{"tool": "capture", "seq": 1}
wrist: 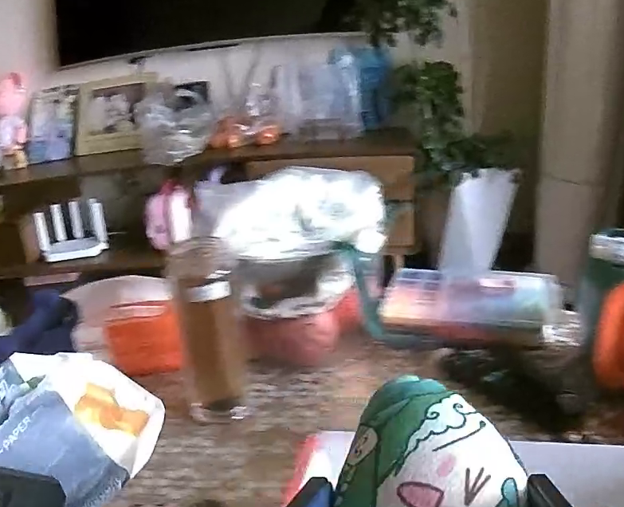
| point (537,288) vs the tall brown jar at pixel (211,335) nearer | the tall brown jar at pixel (211,335) |
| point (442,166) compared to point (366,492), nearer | point (366,492) |
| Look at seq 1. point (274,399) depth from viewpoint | 0.630 m |
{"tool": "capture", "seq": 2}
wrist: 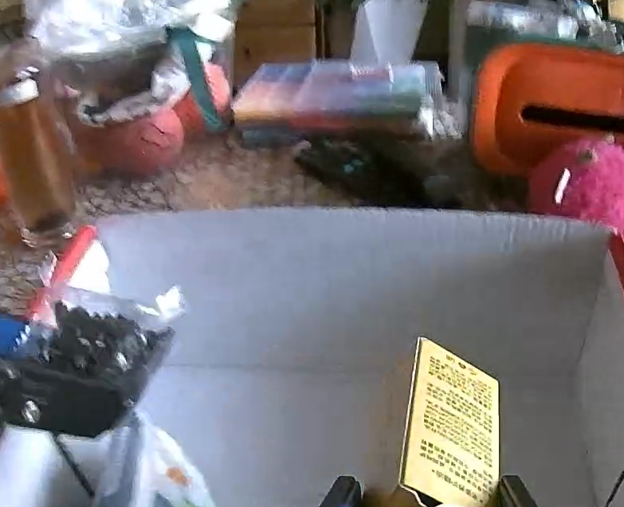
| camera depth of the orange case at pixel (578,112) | 0.464 m |
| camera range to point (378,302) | 0.329 m |
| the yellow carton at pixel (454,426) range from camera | 0.139 m |
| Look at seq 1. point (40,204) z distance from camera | 2.126 m |
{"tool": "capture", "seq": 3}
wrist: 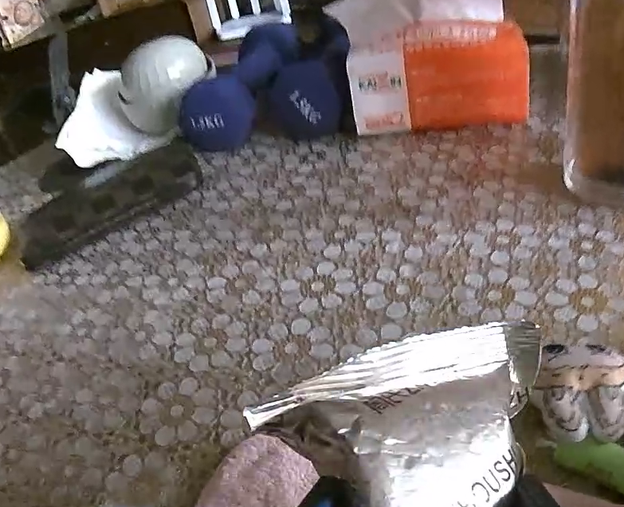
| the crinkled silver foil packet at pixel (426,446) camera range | 0.118 m |
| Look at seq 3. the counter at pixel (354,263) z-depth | 0.356 m |
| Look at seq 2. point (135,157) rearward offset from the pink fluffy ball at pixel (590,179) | 0.165 m |
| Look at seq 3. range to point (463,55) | 0.413 m |
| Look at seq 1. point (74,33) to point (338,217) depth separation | 1.396 m |
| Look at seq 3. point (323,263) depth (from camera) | 0.363 m |
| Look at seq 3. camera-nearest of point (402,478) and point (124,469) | point (402,478) |
